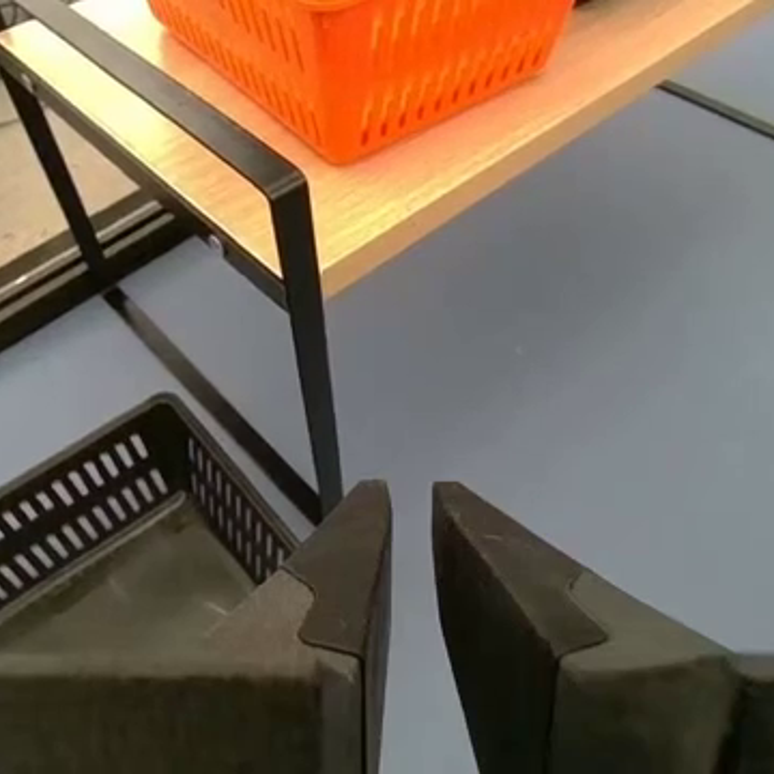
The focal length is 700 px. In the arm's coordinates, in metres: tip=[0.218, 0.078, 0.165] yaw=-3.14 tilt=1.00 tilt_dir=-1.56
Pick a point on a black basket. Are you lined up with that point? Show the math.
Black basket: pixel (61, 562)
Where the gripper would land if lowered vertically: (378, 745)
Gap right in the image ~ -0.130 m
Gap up in the image ~ 0.068 m
Image right, in the arm's axes = (cos(yaw), sin(yaw)) = (cos(-3.14), sin(-3.14)) = (-1.000, -0.002)
Image up, in the arm's axes = (-sin(yaw), cos(yaw)) = (0.002, -1.000)
Move = gap right * image right + gap up * image up = -0.130 * (-1.000, -0.002) + 0.068 * (0.002, -1.000) = (0.130, -0.068) m
New position = tip + move = (0.218, 0.078) + (0.130, -0.068) = (0.348, 0.010) m
Length of the move = sqrt(0.130**2 + (-0.068)**2) = 0.147 m
Lined up (within 0.02 m)? 0.147 >= 0.02, so no
